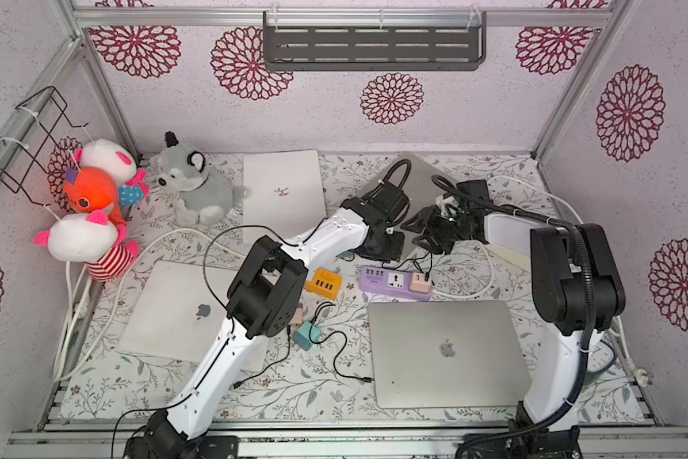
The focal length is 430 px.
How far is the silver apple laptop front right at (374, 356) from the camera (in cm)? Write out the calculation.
Edge pixels: (367, 303), (380, 409)
Physical size ≈ 21.6 cm
Size in the image = sqrt((380 - 367)^2 + (409 - 303)^2) = 107 px
Distance from the camera = focal length * physical size / size in the image = 430 * 21.6 / 107 = 86.8 cm
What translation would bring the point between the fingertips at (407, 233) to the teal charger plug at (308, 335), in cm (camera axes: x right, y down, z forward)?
-23.5, 19.2, -16.5
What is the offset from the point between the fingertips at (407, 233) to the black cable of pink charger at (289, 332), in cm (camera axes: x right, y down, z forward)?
-27.6, 19.3, -13.7
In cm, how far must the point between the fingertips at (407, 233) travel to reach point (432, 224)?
10.7
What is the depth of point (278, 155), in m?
1.250
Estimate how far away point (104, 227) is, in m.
0.837
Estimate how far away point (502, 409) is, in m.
0.813
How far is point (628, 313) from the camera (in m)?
0.936
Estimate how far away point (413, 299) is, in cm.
94.4
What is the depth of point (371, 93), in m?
1.133
